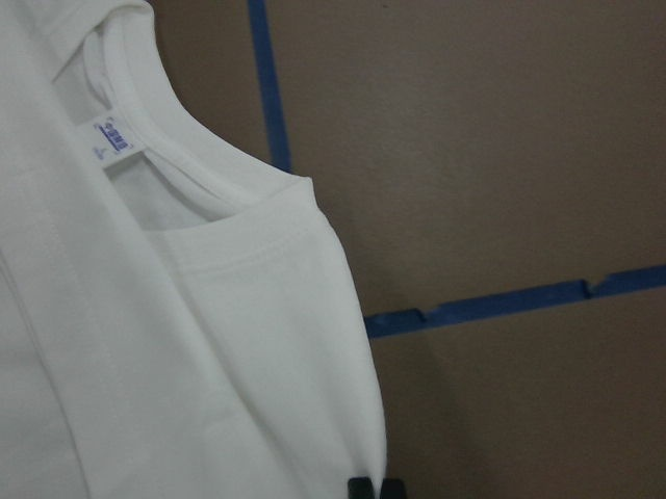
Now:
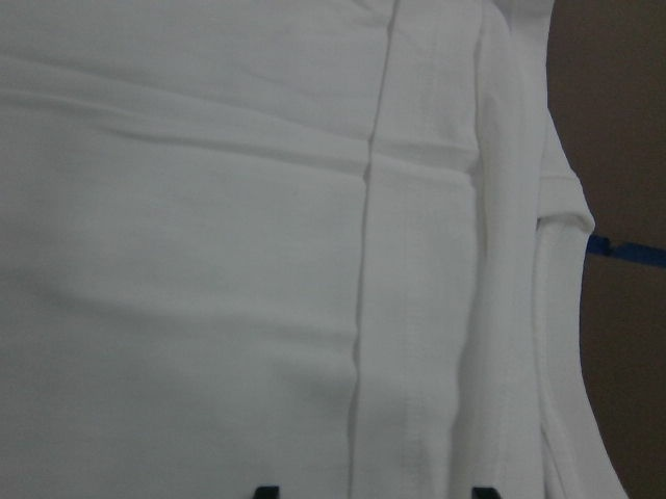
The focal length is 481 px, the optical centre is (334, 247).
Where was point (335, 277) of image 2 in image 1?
[293, 440]
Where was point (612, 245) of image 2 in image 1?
[592, 285]
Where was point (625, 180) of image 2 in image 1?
[590, 205]
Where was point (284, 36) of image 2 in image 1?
[193, 210]
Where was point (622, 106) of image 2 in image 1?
[566, 122]
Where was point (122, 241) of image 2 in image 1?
[89, 477]
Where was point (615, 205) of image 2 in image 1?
[584, 239]
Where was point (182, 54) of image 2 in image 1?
[104, 270]
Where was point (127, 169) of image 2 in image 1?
[79, 405]
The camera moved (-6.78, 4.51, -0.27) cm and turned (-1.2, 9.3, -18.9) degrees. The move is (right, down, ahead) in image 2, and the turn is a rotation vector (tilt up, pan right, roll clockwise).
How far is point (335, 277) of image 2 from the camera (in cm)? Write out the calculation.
Match in image 1: (293, 440)
Lens distortion: small
Without the rotation = (293, 440) rotated by (1.2, -9.3, 18.9) degrees = (153, 398)
Disparity in x = 153 - 335 = -182 px
Pixels from centre = 153 - 334 = -181 px
Depth = (focal length * move right - pixels from centre * move ahead) / disparity = (481 * (-6.78) - (-181) * (-0.27)) / (-182) = (-3261.18 - 48.87) / (-182) = -3310.05 / (-182) = 18.2 cm
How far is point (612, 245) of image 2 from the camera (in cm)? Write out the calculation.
Match in image 1: (592, 285)
Lens distortion: small
Without the rotation = (592, 285) rotated by (1.2, -9.3, 18.9) degrees = (477, 337)
Disparity in x = 477 - 612 = -135 px
Pixels from centre = 477 - 334 = 143 px
Depth = (focal length * move right - pixels from centre * move ahead) / disparity = (481 * (-6.78) - 143 * (-0.27)) / (-135) = (-3261.18 - (-38.61)) / (-135) = -3222.57 / (-135) = 23.9 cm
